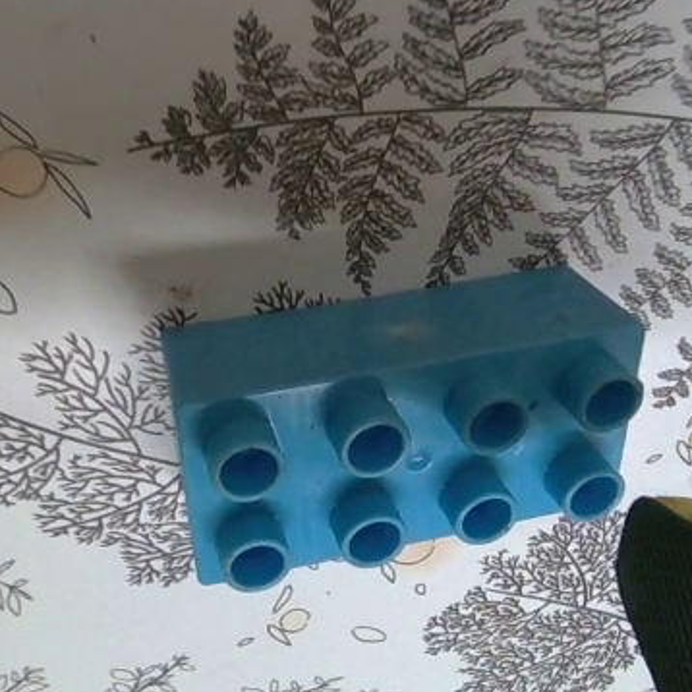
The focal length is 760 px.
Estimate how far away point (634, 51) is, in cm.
10.3
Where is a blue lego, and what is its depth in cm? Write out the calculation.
Position in the image: (354, 432)
Edge pixels: (182, 464), (642, 391)
Size in pixels = sqrt((642 - 182)**2 + (464 - 391)**2) = 466 px
Real size ~ 6.1 cm
Depth = focal length * real size / size in pixels = 760 * 6.1 / 466 = 9.9 cm
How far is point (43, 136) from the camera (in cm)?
9.3
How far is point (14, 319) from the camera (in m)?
0.103
